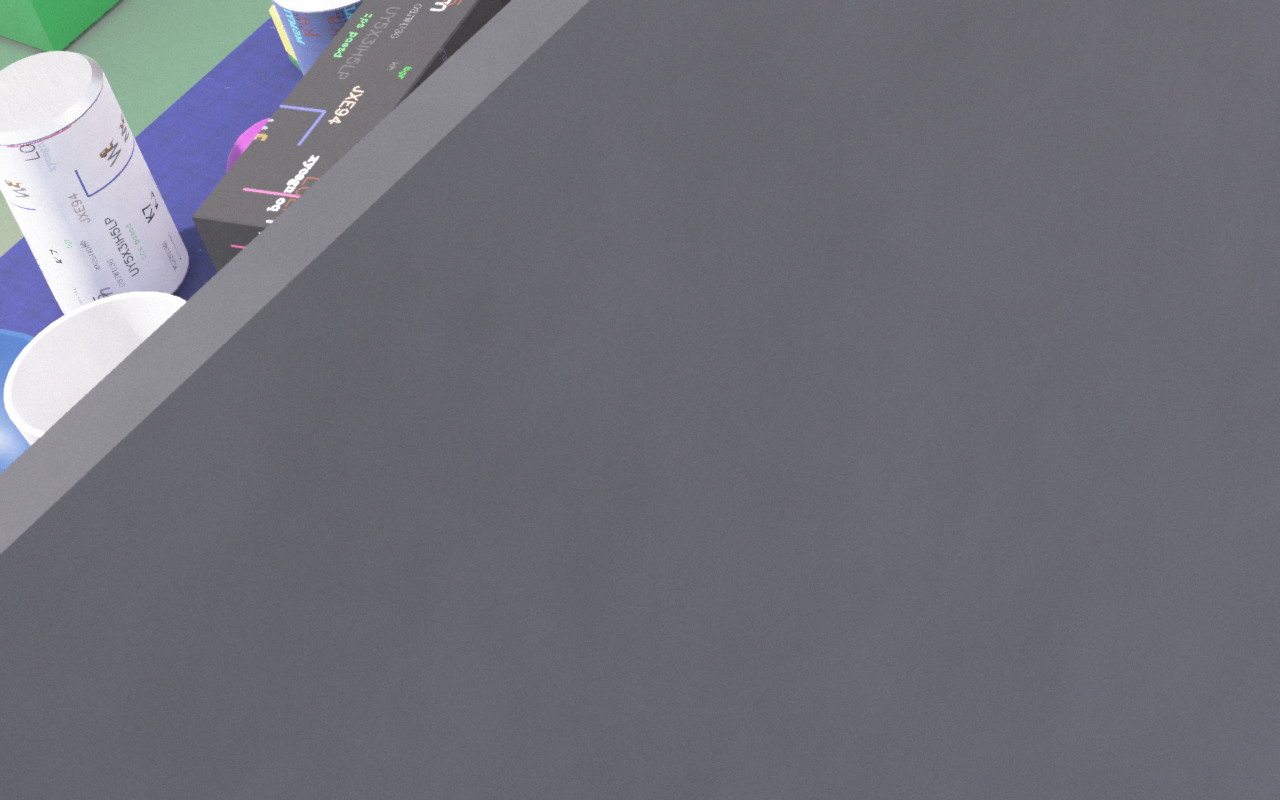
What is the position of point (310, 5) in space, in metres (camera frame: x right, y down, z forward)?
(-0.153, -0.183, 1.733)

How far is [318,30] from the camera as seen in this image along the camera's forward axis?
1.74 meters

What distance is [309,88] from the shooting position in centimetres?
149.9

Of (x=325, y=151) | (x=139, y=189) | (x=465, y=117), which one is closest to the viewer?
(x=465, y=117)

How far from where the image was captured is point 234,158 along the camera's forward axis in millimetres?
1763

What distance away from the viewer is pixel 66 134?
1.70m

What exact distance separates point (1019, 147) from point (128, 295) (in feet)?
2.08

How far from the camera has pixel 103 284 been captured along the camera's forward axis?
1.75 metres

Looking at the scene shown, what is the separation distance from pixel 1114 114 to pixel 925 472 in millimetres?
120

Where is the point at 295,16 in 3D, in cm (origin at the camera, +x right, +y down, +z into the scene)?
(-16.1, -17.9, 174.1)

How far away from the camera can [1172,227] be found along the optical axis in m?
1.13

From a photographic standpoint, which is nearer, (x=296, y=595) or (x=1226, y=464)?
(x=296, y=595)

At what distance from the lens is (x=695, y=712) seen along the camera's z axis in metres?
1.02

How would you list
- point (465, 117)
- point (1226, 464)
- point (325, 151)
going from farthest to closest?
1. point (325, 151)
2. point (1226, 464)
3. point (465, 117)

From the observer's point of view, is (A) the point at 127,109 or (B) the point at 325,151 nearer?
(B) the point at 325,151

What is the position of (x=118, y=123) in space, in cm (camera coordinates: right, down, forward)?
(-24.1, -12.8, 172.6)

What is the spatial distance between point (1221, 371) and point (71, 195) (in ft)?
2.32

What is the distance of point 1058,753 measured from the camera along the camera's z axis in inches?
45.96

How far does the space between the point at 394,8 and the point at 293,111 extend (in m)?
0.07

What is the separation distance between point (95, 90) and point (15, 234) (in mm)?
1337

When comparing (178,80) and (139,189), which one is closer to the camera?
(139,189)

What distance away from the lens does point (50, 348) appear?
1.60 m

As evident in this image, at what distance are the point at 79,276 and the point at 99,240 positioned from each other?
0.078 feet
